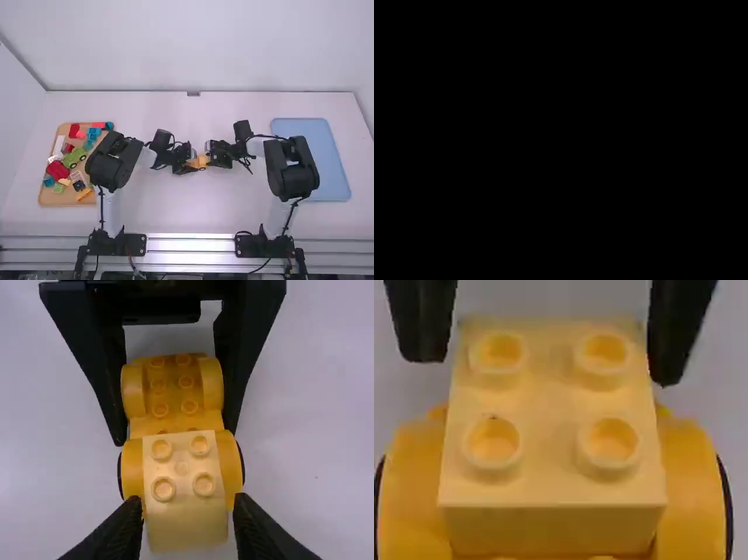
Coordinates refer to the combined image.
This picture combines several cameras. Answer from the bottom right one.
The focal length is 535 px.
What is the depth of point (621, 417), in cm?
8.0
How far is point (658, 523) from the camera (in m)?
0.081
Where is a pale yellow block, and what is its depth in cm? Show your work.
Position in the image: (549, 403)
Edge pixels: (552, 321), (552, 553)
Apparent size = 553 − 321 = 232 px
True size ≈ 3.9 cm
Depth = focal length × true size / apparent size = 535 × 3.9 / 232 = 9.0 cm
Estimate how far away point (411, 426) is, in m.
0.091
